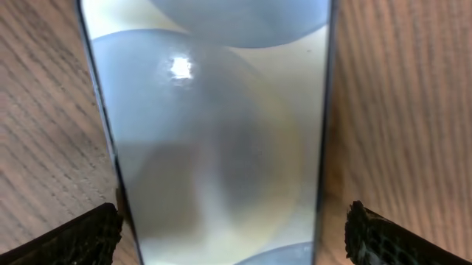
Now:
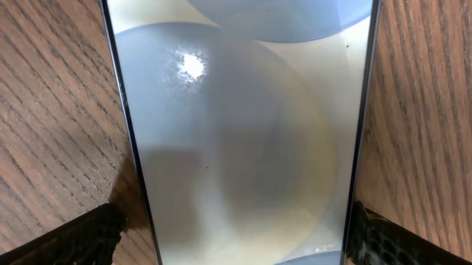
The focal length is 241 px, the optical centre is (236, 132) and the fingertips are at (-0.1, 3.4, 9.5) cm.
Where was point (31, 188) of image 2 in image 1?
[11, 189]
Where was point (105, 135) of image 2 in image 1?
[85, 136]
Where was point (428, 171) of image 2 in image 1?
[390, 165]
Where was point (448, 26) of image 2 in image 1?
[400, 33]
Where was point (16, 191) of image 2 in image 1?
out of view
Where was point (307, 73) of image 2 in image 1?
[273, 76]
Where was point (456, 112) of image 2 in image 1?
[412, 111]
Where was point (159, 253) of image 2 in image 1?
[139, 249]
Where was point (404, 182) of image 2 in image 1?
[369, 177]
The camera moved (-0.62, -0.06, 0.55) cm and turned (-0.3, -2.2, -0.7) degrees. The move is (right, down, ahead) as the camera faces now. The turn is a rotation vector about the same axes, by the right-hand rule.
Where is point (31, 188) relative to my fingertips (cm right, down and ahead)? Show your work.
In image 1: (11, 189)
Lens distortion: small
Corrected for the turn = (11, 189) rotated by (0.3, 2.2, 0.7) degrees = (27, 183)
Disparity in y = 183 − 188 = -5 px, too small to triangulate
Depth ≈ 9.2 cm
Right of the camera = (x − centre x) × depth / focal length = (31 − 236) × 9.2 / 241 = -7.8 cm
Down from the camera = (y − centre y) × depth / focal length = (188 − 132) × 9.2 / 241 = 2.1 cm
From the fingertips = (right, down, depth) − fingertips = (-7.8, 2.1, 9.2) − (-0.1, 3.4, 9.5) = (-7.7, -1.3, -0.3) cm
Between the fingers? no
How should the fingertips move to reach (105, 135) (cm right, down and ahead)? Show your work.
In image 1: (85, 136)
Lens distortion: small
Corrected for the turn = (85, 136) rotated by (0.3, 2.2, 0.7) degrees = (98, 133)
Disparity in x = 98 − 105 = -7 px, too small to triangulate
Depth ≈ 8.6 cm
Right of the camera = (x − centre x) × depth / focal length = (105 − 236) × 8.6 / 241 = -4.7 cm
Down from the camera = (y − centre y) × depth / focal length = (135 − 132) × 8.6 / 241 = 0.1 cm
From the fingertips = (right, down, depth) − fingertips = (-4.7, 0.1, 8.6) − (-0.1, 3.4, 9.5) = (-4.6, -3.3, -0.9) cm
Between the fingers? no
